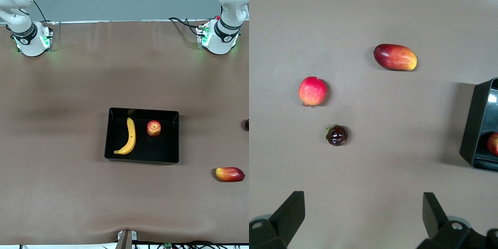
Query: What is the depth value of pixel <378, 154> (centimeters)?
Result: 62.7 cm.
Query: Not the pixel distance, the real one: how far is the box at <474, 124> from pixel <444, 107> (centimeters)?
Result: Somewhere around 10.3 cm.
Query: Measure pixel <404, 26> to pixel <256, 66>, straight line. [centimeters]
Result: approx 45.2 cm
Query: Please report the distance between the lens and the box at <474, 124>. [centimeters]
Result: Looks like 54.6 cm.
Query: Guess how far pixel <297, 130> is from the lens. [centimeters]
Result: I'd estimate 62.3 cm.
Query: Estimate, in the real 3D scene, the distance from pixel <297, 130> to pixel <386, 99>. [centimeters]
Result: 28.9 cm or so.
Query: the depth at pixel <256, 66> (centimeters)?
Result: I'd say 60.0 cm.
